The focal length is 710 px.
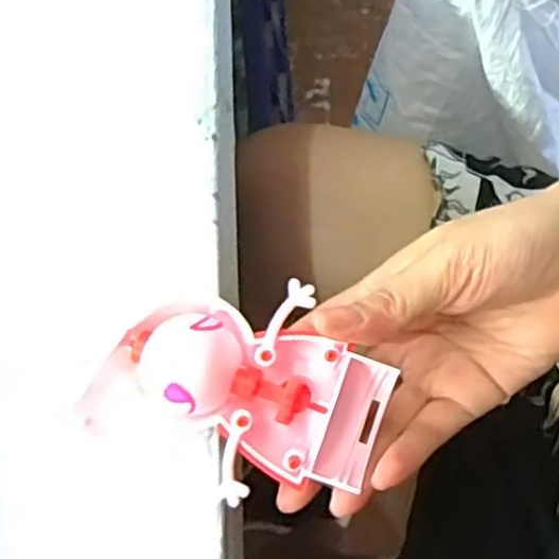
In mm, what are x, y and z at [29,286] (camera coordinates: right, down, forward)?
(-99, 2, 305)

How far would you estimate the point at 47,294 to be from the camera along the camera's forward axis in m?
0.30

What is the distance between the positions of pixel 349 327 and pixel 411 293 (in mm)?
26

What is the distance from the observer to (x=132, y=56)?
1.072 ft

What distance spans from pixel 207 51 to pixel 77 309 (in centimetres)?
12.3

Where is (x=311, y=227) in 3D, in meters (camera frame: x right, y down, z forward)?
(0.022, -0.033, 0.442)

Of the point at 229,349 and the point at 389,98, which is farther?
the point at 389,98

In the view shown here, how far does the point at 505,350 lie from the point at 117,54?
0.21m

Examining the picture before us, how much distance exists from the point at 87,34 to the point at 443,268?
202 millimetres

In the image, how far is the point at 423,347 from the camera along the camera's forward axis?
0.28 metres

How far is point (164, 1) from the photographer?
12.86 inches

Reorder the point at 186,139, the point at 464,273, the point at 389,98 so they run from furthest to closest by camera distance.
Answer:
the point at 389,98 > the point at 186,139 > the point at 464,273

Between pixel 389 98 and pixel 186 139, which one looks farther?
pixel 389 98

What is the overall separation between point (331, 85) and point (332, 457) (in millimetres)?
968

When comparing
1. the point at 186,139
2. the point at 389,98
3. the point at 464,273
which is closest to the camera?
the point at 464,273

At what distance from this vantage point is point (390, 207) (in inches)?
16.94

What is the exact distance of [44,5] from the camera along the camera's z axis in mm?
346

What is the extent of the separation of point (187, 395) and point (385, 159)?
270 millimetres

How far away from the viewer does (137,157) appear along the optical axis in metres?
0.31

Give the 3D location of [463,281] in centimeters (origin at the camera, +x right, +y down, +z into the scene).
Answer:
(6.8, 0.1, 25.2)

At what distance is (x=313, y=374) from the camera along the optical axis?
265mm

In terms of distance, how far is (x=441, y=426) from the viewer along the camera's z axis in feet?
0.88
